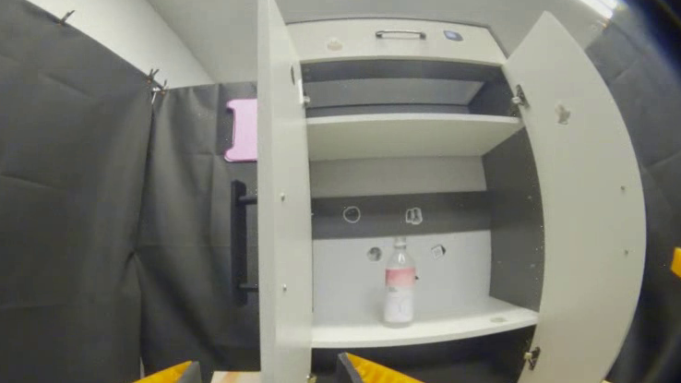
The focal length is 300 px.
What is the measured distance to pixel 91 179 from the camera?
70.9 cm

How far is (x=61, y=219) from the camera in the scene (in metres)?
0.559

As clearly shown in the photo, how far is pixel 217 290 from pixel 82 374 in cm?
58.7

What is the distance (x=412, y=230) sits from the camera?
2.596 ft

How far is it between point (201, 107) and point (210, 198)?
0.477m

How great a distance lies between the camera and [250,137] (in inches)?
45.30

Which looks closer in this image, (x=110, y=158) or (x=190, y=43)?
(x=110, y=158)

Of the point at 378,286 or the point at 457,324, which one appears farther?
the point at 378,286

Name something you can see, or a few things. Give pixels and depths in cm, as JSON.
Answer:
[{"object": "bottle", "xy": [399, 283], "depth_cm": 57.3}, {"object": "cabinet", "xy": [398, 43], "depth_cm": 59.7}]

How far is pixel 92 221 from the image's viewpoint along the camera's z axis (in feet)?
2.246

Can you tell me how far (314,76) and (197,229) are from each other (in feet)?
2.346

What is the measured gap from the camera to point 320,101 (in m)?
0.815

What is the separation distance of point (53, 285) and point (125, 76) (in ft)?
3.338

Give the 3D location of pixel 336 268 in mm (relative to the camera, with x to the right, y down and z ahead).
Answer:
(-5, 230, 764)

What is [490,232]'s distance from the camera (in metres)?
0.780

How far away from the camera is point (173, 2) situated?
65.17 inches

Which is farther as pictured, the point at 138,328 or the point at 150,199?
the point at 150,199

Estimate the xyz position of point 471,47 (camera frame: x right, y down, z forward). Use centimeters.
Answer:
(34.8, -39.5, 59.8)
